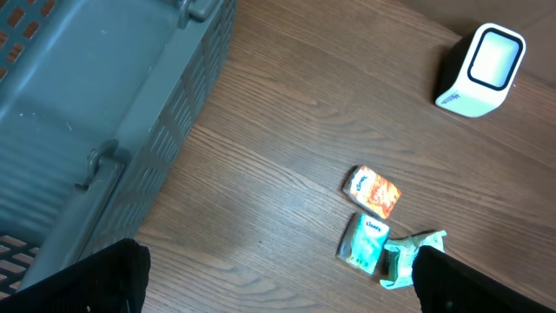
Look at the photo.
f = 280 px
To point the jaws dead-on at the grey basket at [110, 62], how much should they move horizontally and vertically in the end effector's frame? Roughly is fine. Answer in a sentence.

Lining the jaws up with the grey basket requires a translation of 24cm to the left and 2cm up.

How far is the snack bag at [373, 192] laterally from where the fingertips are? Roughly is fine. Answer in a sentence.

In the left-right direction, the snack bag at [373, 192] is displaced from the claw by 14cm to the right.

how far forward along the tool axis is the snack bag at [373, 192] relative to the finger tips
Roughly is fine. Answer in a sentence.

The approach-axis offset between the TCP and the snack bag at [373, 192] is 29cm.

